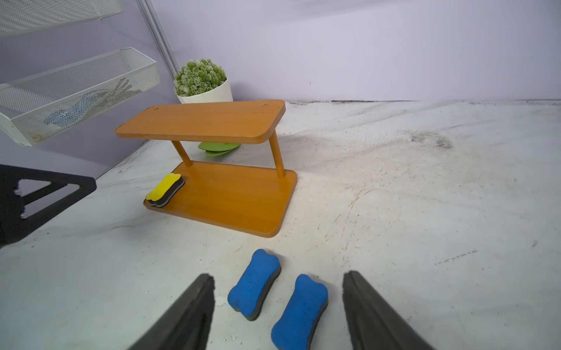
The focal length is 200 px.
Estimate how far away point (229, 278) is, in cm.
26.6
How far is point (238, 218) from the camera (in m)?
0.326
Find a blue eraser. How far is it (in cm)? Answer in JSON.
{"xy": [294, 327], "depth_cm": 19.7}
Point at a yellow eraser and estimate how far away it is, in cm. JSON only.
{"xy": [156, 193], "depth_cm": 38.1}
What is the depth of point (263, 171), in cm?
40.0
